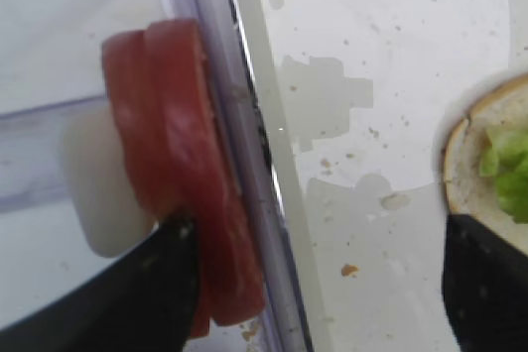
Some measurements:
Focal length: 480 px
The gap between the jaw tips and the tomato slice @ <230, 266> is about 1.1 in.
